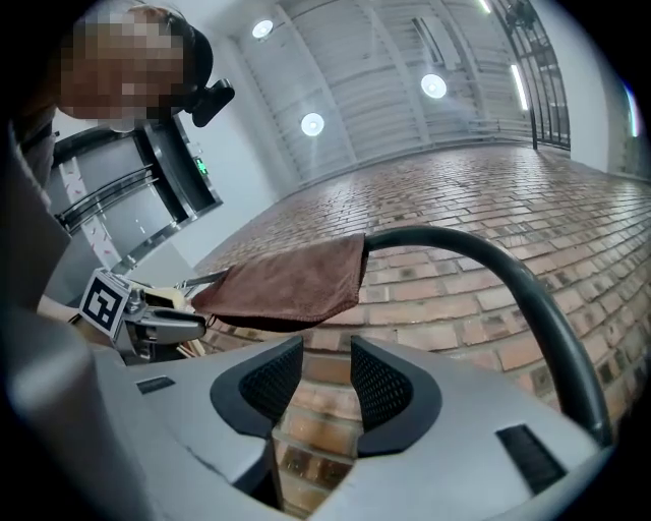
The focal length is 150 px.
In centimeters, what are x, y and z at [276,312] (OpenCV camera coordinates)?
(-4.9, 5.1, 13.9)

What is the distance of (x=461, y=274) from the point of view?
0.310m

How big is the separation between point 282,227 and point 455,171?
5.000 ft

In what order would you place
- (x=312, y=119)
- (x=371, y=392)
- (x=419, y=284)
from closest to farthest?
(x=371, y=392), (x=419, y=284), (x=312, y=119)

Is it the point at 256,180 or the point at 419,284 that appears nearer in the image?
the point at 419,284

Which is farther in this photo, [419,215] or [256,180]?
[256,180]

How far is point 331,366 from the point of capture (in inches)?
10.79

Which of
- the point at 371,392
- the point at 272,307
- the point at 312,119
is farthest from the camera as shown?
the point at 312,119

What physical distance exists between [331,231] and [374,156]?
371.8 cm

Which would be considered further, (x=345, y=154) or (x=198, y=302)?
(x=345, y=154)

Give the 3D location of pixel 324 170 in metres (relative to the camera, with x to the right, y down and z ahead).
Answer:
(-0.051, -2.412, 3.793)

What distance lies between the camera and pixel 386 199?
89.1 cm

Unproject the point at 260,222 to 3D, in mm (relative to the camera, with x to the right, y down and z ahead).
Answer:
(-908, -516, 1985)

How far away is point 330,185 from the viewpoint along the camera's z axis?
229.4cm

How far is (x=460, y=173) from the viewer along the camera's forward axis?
33.41 inches

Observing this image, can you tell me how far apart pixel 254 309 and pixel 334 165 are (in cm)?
434.6

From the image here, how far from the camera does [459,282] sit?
0.298 m

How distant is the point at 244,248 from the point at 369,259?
111.4 cm

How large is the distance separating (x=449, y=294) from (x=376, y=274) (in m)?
0.198

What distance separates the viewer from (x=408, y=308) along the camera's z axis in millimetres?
312

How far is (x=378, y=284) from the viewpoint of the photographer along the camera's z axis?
0.400 meters

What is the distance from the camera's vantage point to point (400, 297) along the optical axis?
13.48 inches

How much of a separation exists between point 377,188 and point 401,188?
240 mm
